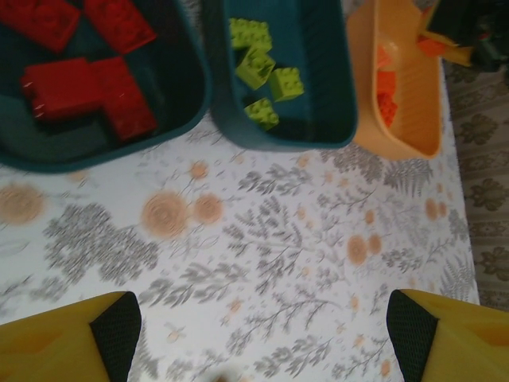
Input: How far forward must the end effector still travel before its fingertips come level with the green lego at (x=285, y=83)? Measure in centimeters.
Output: Around 30.0 cm to go.
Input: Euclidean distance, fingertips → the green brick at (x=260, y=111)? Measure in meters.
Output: Estimated at 0.258 m.
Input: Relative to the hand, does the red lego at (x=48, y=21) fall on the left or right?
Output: Hmm, left.
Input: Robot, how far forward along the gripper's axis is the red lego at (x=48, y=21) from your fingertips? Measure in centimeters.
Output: That'd be 18.4 cm.
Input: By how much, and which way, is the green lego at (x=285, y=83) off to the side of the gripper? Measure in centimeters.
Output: Around 2.9 cm to the right.
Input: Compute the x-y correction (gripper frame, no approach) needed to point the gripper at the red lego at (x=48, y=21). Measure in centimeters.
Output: Move the gripper 15.4 cm to the left and 8.5 cm up.
